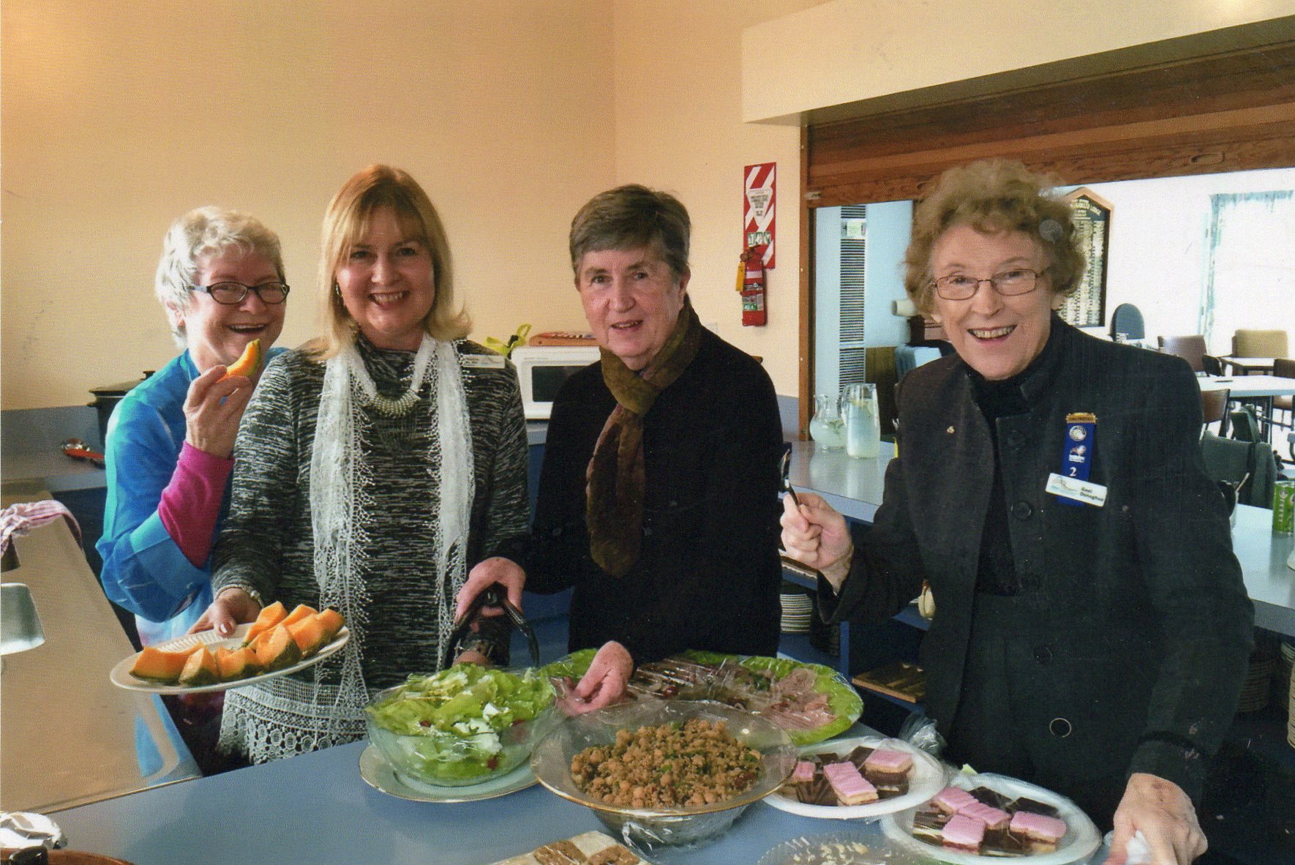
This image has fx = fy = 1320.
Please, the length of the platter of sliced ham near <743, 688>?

1.3 ft

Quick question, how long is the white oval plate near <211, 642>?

1.0 ft

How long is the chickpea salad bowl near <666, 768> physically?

0.9 ft

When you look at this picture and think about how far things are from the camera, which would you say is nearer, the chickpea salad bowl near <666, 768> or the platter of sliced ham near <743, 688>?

The chickpea salad bowl

